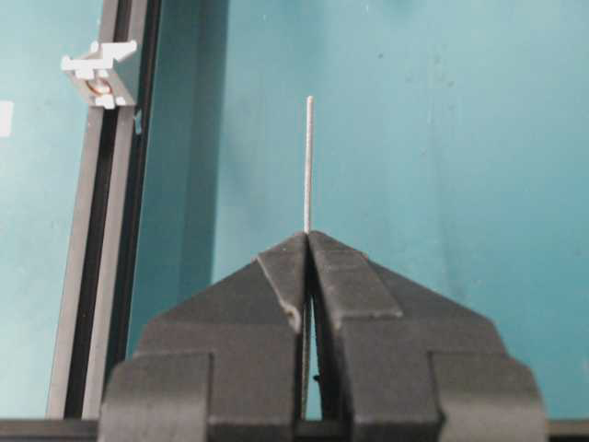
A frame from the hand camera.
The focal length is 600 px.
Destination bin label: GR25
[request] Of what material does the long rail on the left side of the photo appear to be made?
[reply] The long rail appears to be made of metal.
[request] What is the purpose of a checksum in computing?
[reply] A checksum is used to detect whether data has been altered or corrupted during storage or transmission.
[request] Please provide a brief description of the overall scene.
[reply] Dark gripper fingers extend from the bottom of the view, with a thin, pale, rod-like object standing upright between them. Behind them is a teal surface, and a long rail with a small fitting near its upper end runs along the left side.
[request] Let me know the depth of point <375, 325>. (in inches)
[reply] 3.6 in
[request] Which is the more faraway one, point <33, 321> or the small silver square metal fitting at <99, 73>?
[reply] Point <33, 321>
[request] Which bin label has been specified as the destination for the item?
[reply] Bin GR25
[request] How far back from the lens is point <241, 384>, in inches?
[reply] 3.1 in
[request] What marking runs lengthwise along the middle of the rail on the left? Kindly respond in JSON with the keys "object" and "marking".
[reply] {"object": "rail", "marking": "dark lengthwise stripe"}
